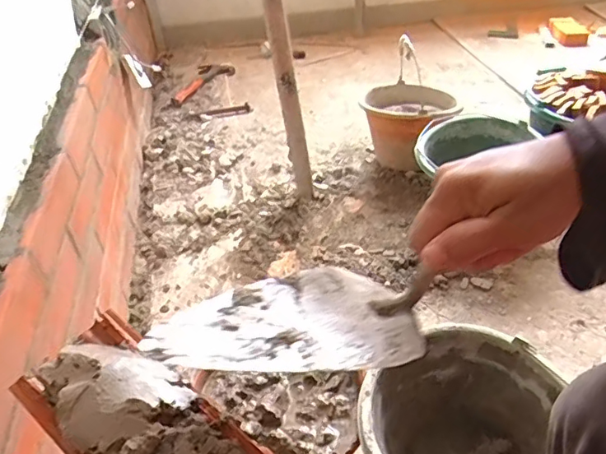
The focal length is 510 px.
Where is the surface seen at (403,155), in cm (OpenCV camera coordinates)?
(25.6, -18.0, 127.8)

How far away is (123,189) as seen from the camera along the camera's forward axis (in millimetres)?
1183

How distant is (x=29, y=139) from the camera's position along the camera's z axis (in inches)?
32.75

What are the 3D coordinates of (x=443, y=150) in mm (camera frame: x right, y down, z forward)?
(317, -174, 1134)

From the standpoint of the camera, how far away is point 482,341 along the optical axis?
68.4 cm

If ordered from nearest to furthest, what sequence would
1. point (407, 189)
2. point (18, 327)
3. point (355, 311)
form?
point (355, 311) < point (18, 327) < point (407, 189)

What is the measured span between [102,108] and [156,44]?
45.62 inches

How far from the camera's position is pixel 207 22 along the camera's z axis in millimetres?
2140

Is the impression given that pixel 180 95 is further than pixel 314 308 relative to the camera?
Yes

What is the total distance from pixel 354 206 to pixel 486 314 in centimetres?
42.9

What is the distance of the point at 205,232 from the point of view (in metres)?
1.187

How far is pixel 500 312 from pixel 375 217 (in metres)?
0.373

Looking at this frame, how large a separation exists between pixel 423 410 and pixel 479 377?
0.314 ft

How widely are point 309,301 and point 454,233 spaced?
3.62 inches

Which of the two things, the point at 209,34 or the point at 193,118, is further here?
the point at 209,34

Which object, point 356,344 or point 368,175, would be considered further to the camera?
point 368,175

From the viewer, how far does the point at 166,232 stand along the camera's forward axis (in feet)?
3.934

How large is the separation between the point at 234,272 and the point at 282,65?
0.436 meters

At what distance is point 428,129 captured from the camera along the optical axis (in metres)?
1.110

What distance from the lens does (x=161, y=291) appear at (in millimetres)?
1056

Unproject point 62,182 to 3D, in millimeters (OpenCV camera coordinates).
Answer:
(-359, -67, 808)

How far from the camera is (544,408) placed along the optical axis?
64.0 cm

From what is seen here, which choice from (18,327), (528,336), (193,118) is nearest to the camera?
(18,327)
